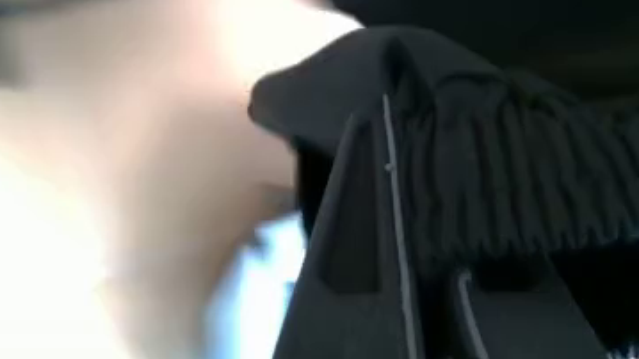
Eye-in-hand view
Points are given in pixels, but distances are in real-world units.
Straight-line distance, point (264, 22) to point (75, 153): 43.2 centimeters.
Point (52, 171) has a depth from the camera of 110.7 centimeters.
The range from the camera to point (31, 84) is 108.6 centimeters.
